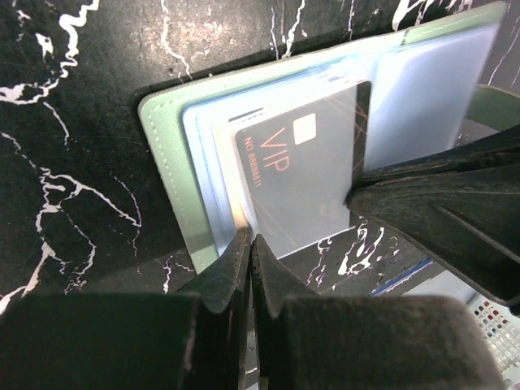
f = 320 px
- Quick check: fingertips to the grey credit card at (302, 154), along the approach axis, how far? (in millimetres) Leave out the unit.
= 16
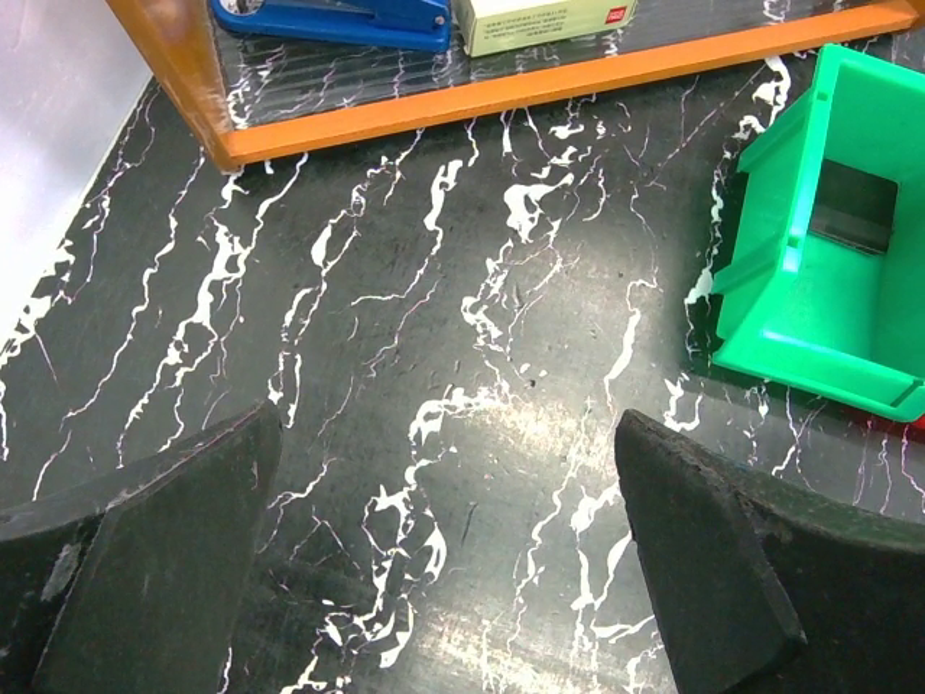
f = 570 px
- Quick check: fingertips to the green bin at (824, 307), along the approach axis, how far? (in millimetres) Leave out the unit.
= 174
